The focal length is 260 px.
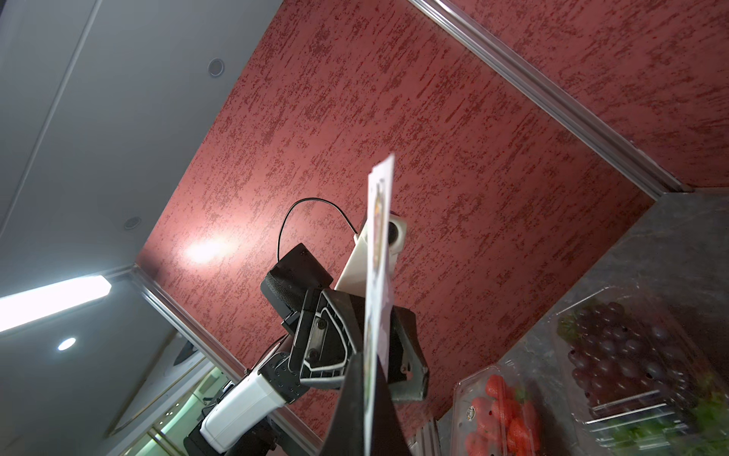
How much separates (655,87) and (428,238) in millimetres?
444

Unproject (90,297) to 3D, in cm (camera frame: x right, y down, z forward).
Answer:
(-67.2, 17.2, 63.7)

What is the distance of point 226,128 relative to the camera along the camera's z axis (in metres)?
0.693

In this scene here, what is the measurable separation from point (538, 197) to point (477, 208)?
0.135 meters

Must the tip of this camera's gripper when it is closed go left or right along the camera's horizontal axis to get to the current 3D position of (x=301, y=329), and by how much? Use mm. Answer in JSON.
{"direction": "left", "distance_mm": 50}

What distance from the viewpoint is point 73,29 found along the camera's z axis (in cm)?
115.9

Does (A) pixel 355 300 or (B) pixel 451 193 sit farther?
(B) pixel 451 193

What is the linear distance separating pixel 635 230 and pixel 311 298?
686mm

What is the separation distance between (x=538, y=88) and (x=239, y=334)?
95.7 cm

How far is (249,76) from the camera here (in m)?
0.668

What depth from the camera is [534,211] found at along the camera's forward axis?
0.597 meters

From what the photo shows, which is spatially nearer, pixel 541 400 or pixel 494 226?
pixel 541 400

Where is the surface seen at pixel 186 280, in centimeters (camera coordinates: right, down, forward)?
(-52.0, 15.9, 76.5)

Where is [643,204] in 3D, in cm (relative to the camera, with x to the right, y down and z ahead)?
(62.1, -3.8, 56.0)

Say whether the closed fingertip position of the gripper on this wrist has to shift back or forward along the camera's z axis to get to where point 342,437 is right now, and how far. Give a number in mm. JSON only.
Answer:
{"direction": "back", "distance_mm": 34}

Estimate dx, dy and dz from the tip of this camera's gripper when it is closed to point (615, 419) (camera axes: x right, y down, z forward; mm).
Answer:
(303, 167, 209)

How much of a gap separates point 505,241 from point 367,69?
1.671 ft

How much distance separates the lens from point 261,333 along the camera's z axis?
2.437ft

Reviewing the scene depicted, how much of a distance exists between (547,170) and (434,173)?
24.9 centimetres

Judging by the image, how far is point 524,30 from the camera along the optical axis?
1.579ft

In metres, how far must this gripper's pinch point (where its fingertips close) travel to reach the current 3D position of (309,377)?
0.115

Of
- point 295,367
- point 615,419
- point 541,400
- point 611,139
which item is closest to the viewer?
point 295,367

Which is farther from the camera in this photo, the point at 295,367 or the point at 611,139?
the point at 611,139

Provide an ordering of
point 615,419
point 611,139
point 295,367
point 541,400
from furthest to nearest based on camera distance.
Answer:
point 611,139
point 541,400
point 615,419
point 295,367

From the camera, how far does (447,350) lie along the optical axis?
662 millimetres

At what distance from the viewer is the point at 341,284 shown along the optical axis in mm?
240

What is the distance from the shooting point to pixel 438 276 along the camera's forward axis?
0.646 m
